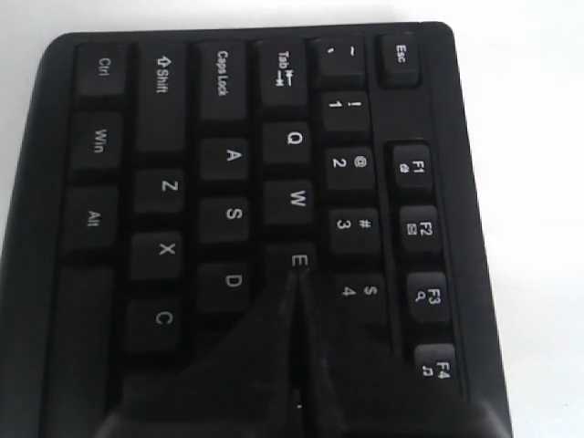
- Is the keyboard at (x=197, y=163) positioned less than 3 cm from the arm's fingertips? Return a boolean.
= false
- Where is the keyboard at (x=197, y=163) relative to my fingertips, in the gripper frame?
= 3.0 cm to the left, 3.6 cm up, 3.4 cm forward
